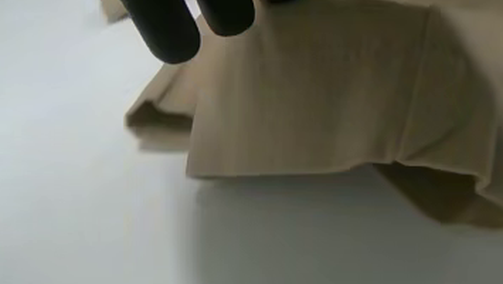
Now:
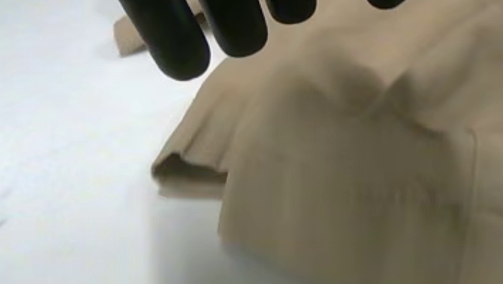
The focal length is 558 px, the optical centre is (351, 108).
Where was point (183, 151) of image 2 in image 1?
[157, 99]
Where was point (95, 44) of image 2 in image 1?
[86, 13]
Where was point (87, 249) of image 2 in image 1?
[65, 208]
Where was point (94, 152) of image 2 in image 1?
[77, 115]
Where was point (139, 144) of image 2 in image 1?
[122, 103]
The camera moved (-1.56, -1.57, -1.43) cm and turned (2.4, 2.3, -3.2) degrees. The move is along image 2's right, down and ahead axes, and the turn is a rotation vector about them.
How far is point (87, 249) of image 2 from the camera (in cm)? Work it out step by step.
In image 1: (65, 208)
Lens distortion: small
Corrected for the turn = (65, 208) rotated by (-2.4, -2.3, 3.2) degrees = (28, 217)
Disparity in x = 28 - 87 = -59 px
Pixels from centre = 28 - 351 = -323 px
Depth = (focal length * move right - pixels from centre * move ahead) / disparity = (558 * (-1.56) - (-323) * (-1.43)) / (-59) = (-870.48 - 461.89) / (-59) = -1332.37 / (-59) = 22.6 cm
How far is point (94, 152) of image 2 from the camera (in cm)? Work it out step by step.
In image 1: (77, 115)
Lens distortion: small
Corrected for the turn = (77, 115) rotated by (-2.4, -2.3, 3.2) degrees = (48, 122)
Disparity in x = 48 - 94 = -46 px
Pixels from centre = 48 - 351 = -303 px
Depth = (focal length * move right - pixels from centre * move ahead) / disparity = (558 * (-1.56) - (-303) * (-1.43)) / (-46) = (-870.48 - 433.29) / (-46) = -1303.77 / (-46) = 28.3 cm
